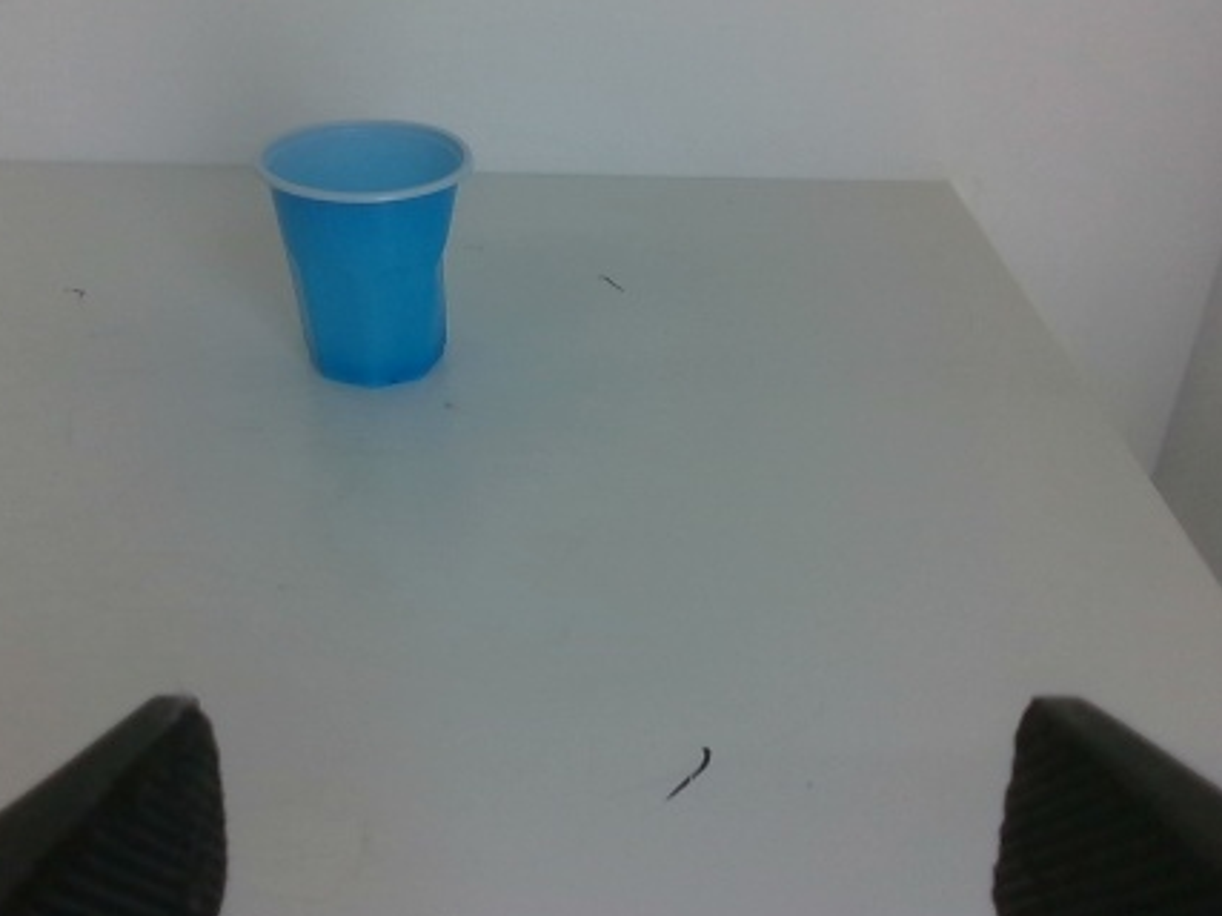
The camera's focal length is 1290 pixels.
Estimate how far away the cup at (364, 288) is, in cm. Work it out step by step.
Actual size ≈ 9.3 cm
Opposite edges: (364, 121), (364, 385)
Apparent size = 385 - 121 = 264 px
Distance from the camera = focal length × actual size / apparent size = 1290 × 9.3 / 264 = 45.4 cm
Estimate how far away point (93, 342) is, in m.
0.485
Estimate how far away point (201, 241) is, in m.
0.561
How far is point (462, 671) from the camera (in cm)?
33.6
